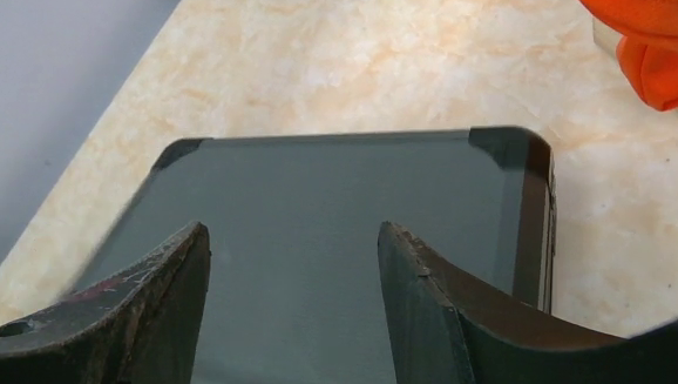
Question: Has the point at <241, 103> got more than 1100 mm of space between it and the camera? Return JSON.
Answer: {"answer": false}

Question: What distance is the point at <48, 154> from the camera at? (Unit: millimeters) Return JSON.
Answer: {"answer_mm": 698}

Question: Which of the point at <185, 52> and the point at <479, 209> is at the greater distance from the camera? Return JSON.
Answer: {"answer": "point at <185, 52>"}

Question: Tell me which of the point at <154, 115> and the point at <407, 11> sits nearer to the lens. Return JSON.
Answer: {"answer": "point at <407, 11>"}

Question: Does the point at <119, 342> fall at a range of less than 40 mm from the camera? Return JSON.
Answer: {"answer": false}

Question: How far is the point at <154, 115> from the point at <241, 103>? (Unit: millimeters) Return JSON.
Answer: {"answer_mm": 137}

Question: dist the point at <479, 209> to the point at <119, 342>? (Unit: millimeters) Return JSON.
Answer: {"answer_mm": 280}

